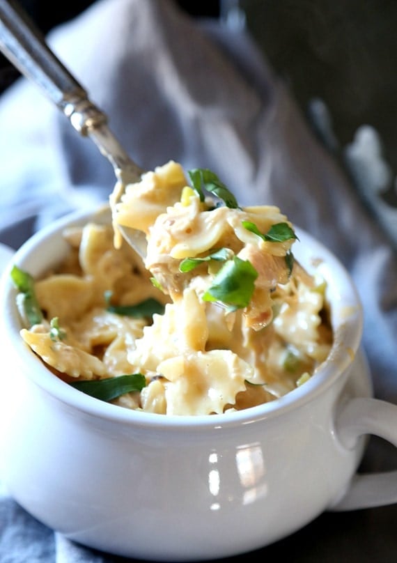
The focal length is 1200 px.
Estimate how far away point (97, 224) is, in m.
0.48
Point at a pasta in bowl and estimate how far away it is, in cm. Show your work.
Pixel: (180, 303)
Opposite edges: (18, 297), (327, 303)
Apparent size = sqrt((327 - 18)^2 + (303 - 297)^2) = 309 px
Physical size: about 10.8 cm
Depth = focal length * physical size / apparent size = 1200 * 10.8 / 309 = 41.9 cm
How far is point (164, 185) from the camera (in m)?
0.44
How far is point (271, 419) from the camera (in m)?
0.39
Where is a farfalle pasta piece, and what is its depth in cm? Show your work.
Pixel: (203, 382)
Opposite edges: (165, 391), (251, 369)
Apparent size = sqrt((251 - 165)^2 + (391 - 369)^2) = 89 px
Physical size: about 3.0 cm
Depth = focal length * physical size / apparent size = 1200 * 3.0 / 89 = 40.4 cm
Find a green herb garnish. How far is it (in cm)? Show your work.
Pixel: (111, 386)
Opposite edges: (72, 386), (145, 382)
Apparent size = sqrt((145 - 72)^2 + (386 - 382)^2) = 73 px
Physical size: about 2.5 cm
Depth = focal length * physical size / apparent size = 1200 * 2.5 / 73 = 41.1 cm
